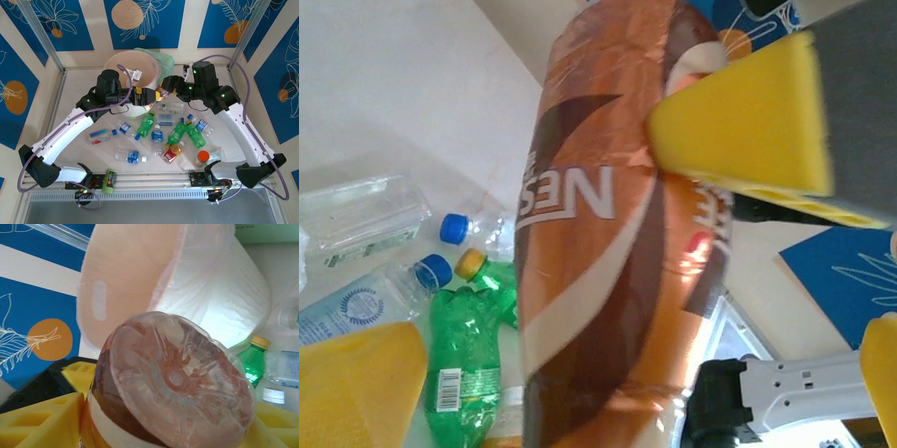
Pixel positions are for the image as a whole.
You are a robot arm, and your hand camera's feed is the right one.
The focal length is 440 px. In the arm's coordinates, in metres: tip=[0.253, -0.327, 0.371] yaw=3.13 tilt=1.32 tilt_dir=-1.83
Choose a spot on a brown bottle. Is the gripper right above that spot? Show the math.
Brown bottle: pixel (610, 250)
Where the gripper would land: (629, 349)
Offset right in the picture ≈ -0.010 m
Offset up in the picture ≈ 0.019 m
Picture right, in the arm's axes = (cos(yaw), sin(yaw)) = (cos(3.13), sin(3.13)) = (-1.000, 0.012)
Picture up, in the arm's axes = (-sin(yaw), cos(yaw)) = (-0.012, -1.000)
Move = offset right × picture right + offset up × picture up = -0.010 × (-1.000, 0.012) + 0.019 × (-0.012, -1.000) = (0.010, -0.019) m
New position = tip + move = (0.253, -0.327) + (0.010, -0.019) = (0.263, -0.346) m
Distance to move = √(0.010² + (-0.019)²) = 0.021 m
Lined up (within 0.02 m)? 0.021 ≥ 0.02, so no
